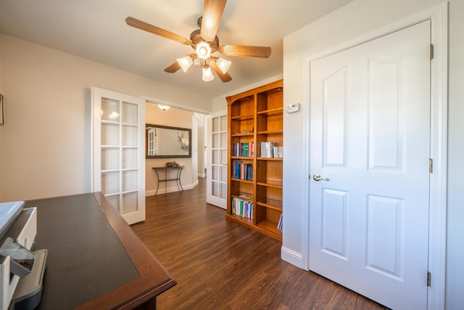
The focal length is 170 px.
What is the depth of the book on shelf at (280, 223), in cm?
235.0
